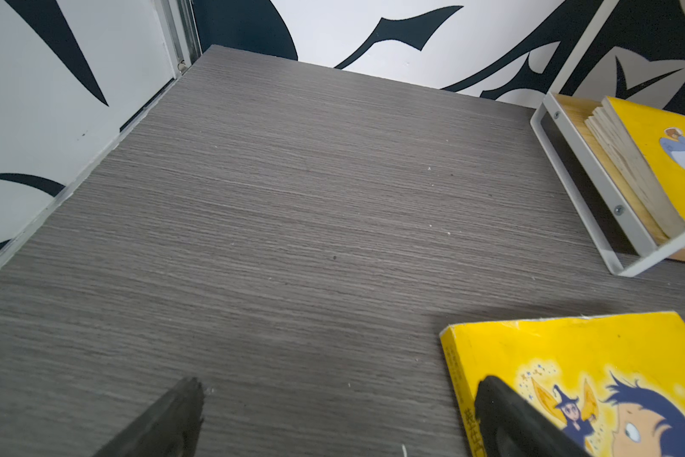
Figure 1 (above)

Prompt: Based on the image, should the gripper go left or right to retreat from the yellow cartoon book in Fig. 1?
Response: left

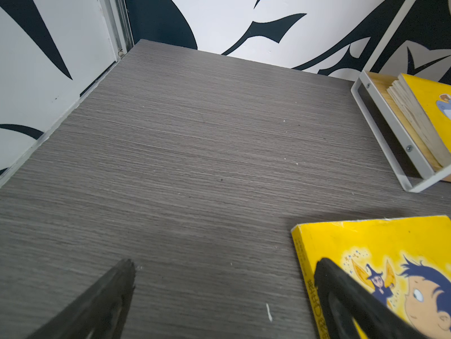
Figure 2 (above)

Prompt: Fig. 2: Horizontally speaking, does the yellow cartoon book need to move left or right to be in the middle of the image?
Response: left

